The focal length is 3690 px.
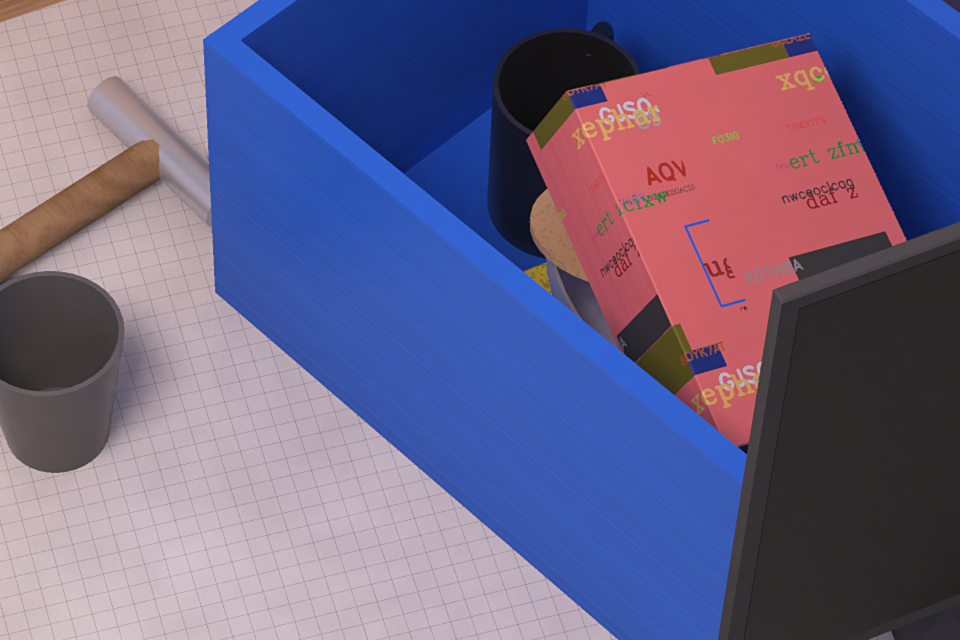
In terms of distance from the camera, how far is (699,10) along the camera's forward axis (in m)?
2.10

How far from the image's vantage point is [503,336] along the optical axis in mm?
1854

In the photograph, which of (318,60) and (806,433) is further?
(318,60)

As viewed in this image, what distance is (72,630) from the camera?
195.5 centimetres

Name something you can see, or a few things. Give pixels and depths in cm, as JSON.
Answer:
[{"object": "hammer", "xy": [112, 178], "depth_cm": 210.3}, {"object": "box", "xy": [710, 209], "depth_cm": 188.4}]

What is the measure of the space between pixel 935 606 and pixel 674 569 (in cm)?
13.9

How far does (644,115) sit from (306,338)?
25.5 cm

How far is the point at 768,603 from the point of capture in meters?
1.72

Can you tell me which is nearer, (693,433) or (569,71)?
(693,433)

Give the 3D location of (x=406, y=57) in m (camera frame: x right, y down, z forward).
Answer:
(-0.041, -0.146, 2.055)

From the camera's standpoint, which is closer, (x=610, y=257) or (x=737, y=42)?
(x=610, y=257)

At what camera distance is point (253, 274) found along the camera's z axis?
2.04m

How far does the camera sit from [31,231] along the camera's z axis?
207.9cm

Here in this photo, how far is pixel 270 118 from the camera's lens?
75.05 inches

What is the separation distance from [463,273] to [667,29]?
34.0cm

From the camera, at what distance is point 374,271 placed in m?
1.92

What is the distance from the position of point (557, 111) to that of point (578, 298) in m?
0.15

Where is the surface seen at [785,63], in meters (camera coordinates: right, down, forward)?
(0.160, -0.135, 1.939)
